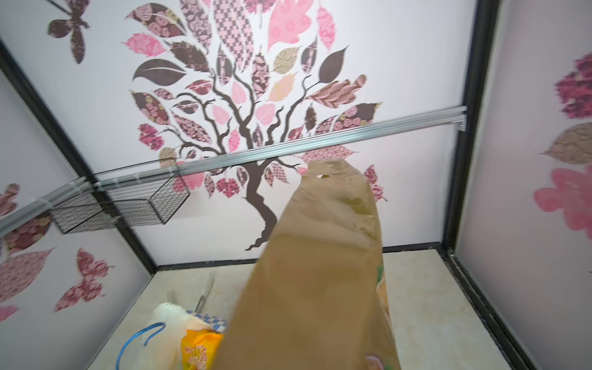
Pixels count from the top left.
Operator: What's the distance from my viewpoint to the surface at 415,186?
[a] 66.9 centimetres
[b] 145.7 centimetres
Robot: [a] 66.9 centimetres
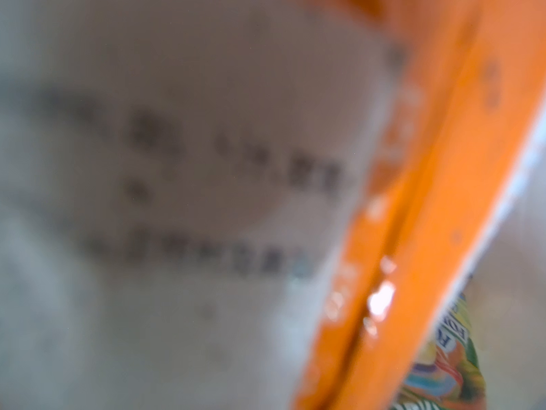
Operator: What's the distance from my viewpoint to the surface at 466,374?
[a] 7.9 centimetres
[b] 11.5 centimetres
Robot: [b] 11.5 centimetres
